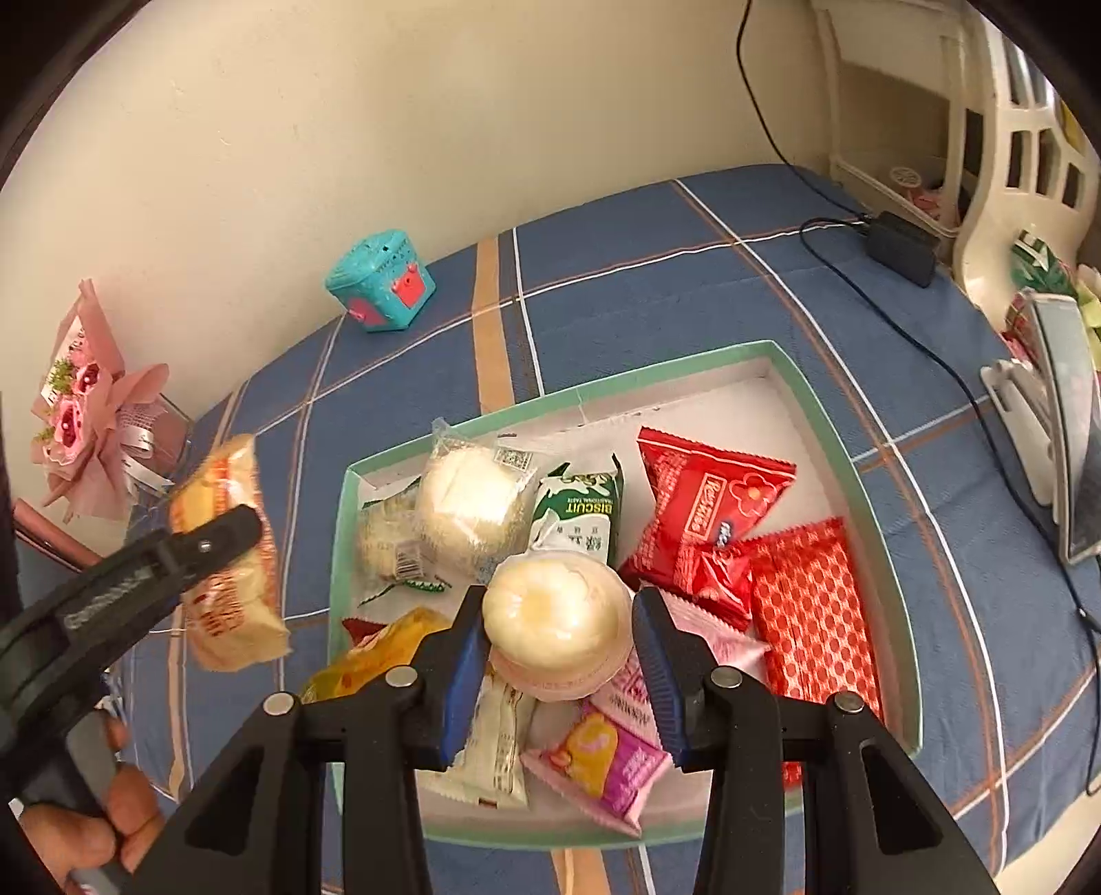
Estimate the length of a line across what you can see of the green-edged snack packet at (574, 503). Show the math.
True size ≈ 4.2 cm
Edges: (536, 497), (620, 511)
Size in pixels = sqrt((620 - 536)^2 + (511 - 497)^2) = 85 px
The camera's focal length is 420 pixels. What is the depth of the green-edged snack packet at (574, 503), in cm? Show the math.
Depth = focal length * true size / size in pixels = 420 * 4.2 / 85 = 20.8 cm
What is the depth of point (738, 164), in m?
0.381
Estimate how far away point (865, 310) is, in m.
0.234
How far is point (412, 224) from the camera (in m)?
0.421
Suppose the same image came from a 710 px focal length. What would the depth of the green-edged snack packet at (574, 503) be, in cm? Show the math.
Depth = focal length * true size / size in pixels = 710 * 4.2 / 85 = 35.1 cm
